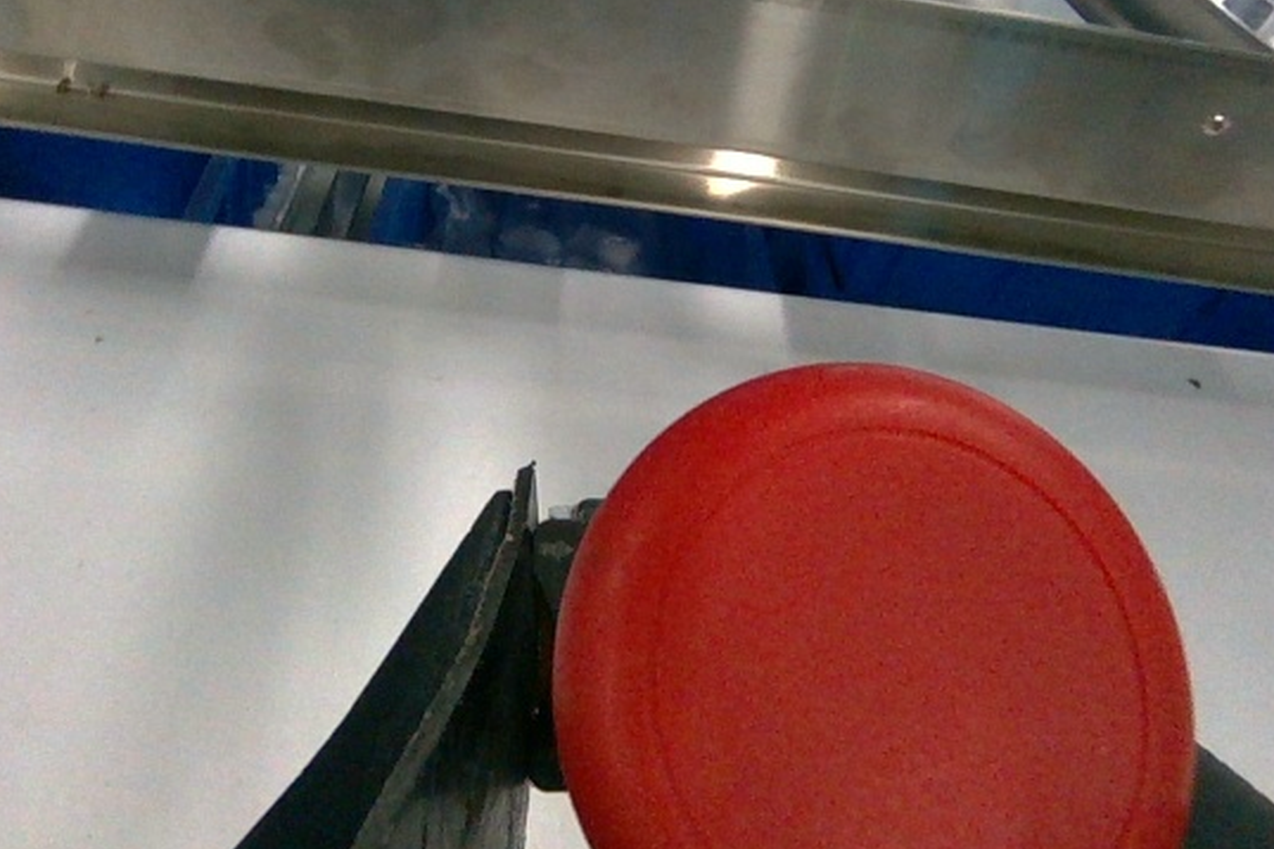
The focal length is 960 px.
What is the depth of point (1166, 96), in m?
0.34
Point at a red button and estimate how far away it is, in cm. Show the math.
Pixel: (869, 632)
Edge pixels: (563, 614), (1170, 614)
Size in the image = 1170 - 563 = 607 px
Real size ≈ 4.2 cm
Depth = focal length * real size / size in the image = 960 * 4.2 / 607 = 6.6 cm
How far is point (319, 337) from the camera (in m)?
0.40
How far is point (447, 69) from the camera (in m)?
0.32
